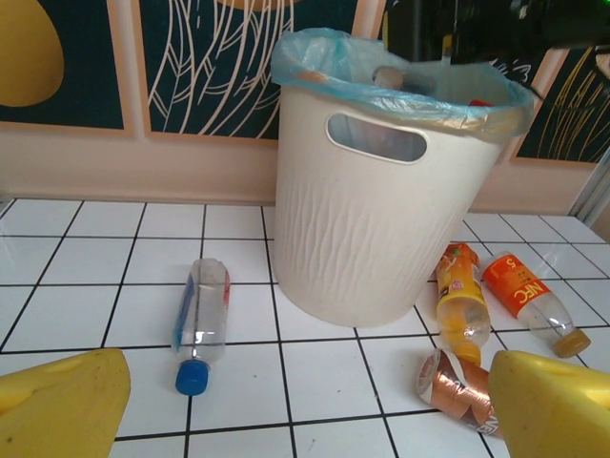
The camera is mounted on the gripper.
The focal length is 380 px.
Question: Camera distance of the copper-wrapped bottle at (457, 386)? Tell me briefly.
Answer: From the lens, the copper-wrapped bottle at (457, 386) is about 374 mm away.

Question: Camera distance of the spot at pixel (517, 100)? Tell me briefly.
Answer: From the lens, the spot at pixel (517, 100) is about 369 mm away.

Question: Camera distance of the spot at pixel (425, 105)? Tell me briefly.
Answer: From the lens, the spot at pixel (425, 105) is about 292 mm away.

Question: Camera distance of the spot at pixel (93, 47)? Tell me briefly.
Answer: From the lens, the spot at pixel (93, 47) is about 536 mm away.

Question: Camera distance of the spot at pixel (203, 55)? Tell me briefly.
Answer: From the lens, the spot at pixel (203, 55) is about 565 mm away.

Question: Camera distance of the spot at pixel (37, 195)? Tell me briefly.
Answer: From the lens, the spot at pixel (37, 195) is about 639 mm away.

